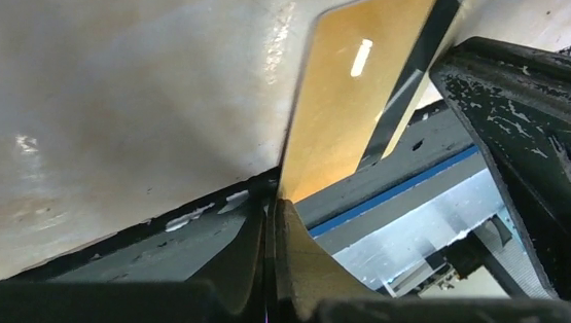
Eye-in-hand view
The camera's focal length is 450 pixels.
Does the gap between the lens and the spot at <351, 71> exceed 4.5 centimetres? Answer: Yep
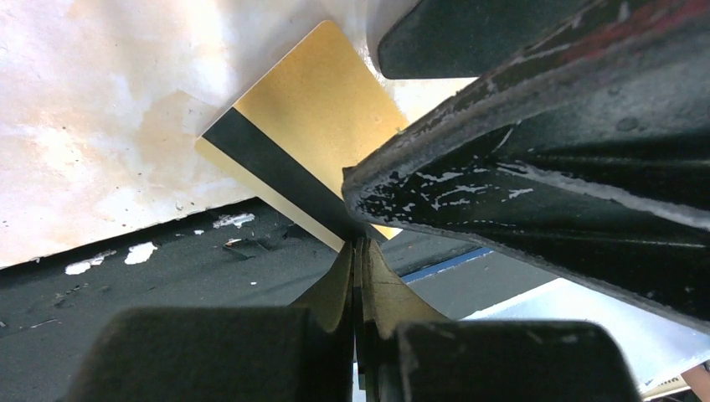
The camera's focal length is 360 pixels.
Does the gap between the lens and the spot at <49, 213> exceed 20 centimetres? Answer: Nope
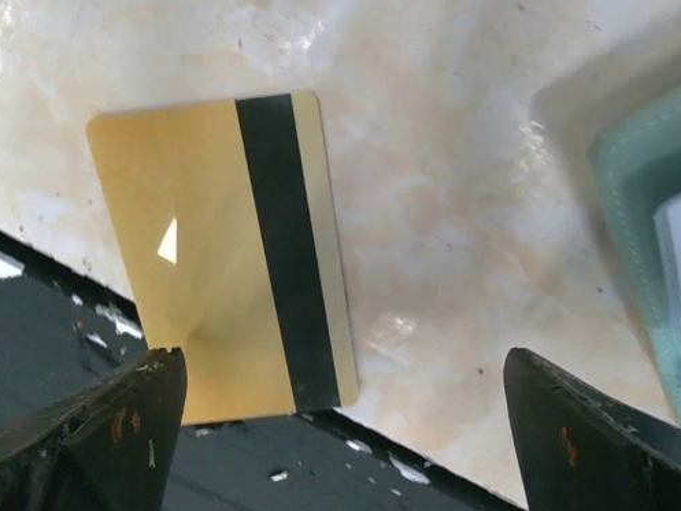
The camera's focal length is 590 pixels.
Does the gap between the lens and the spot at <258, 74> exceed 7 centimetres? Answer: Yep
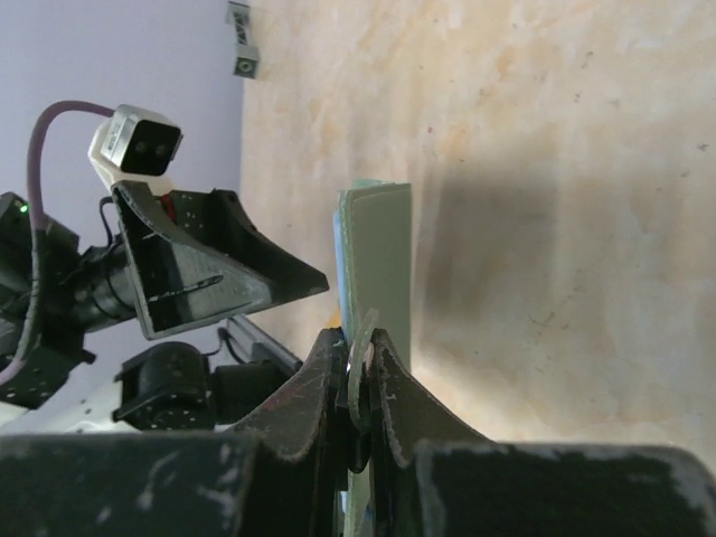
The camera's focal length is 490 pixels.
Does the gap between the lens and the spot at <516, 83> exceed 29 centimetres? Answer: Nope
